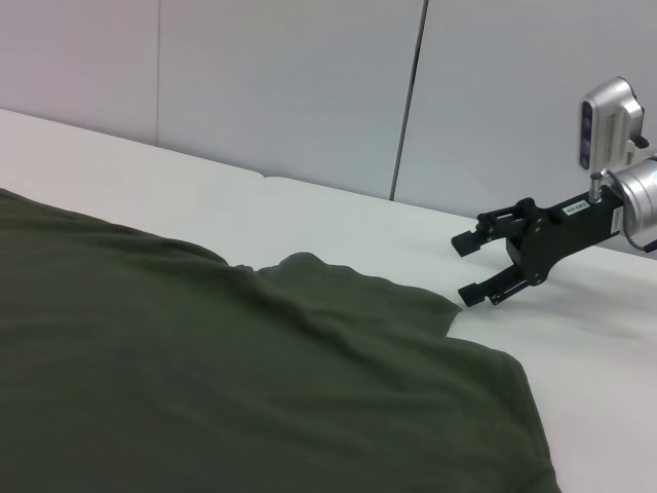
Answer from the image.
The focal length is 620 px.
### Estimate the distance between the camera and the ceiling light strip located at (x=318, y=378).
no ceiling light strip visible

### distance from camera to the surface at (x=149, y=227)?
64.0 cm

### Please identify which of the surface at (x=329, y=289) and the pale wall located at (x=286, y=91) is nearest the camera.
the surface at (x=329, y=289)

